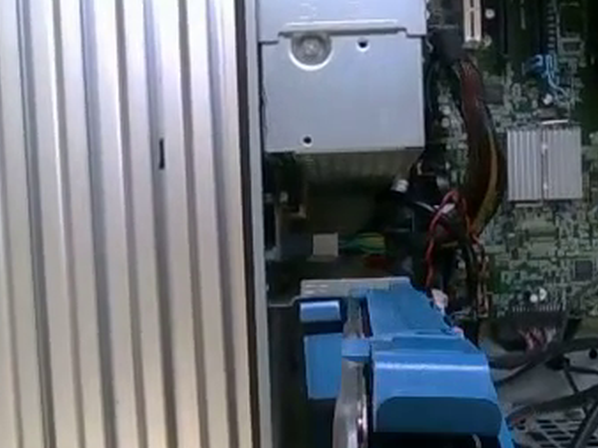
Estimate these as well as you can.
Distance of the spot at 351,296 from the lens? (Unit: millimetres) Return JSON.
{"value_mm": 265}
Distance of the spot at 259,402 from the lens? (Unit: millimetres) Return JSON.
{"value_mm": 273}
Distance of the spot at 213,55 from the lens? (Unit: millimetres) Return JSON.
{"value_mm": 453}
Distance of the spot at 218,340 from the lens? (Unit: millimetres) Return JSON.
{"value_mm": 440}
Distance of the spot at 39,20 from the lens? (Unit: millimetres) Return JSON.
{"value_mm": 454}
